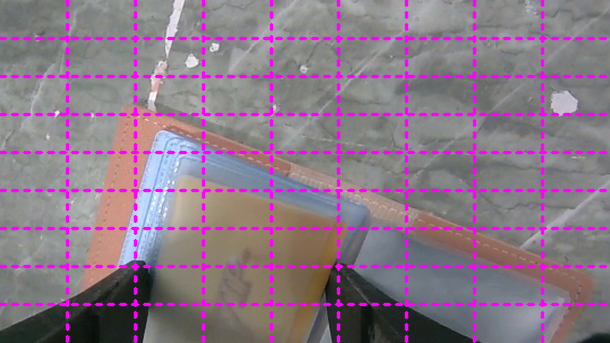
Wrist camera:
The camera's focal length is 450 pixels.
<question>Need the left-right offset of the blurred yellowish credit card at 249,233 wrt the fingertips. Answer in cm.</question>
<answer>Roughly 0.1 cm right for the blurred yellowish credit card at 249,233.</answer>
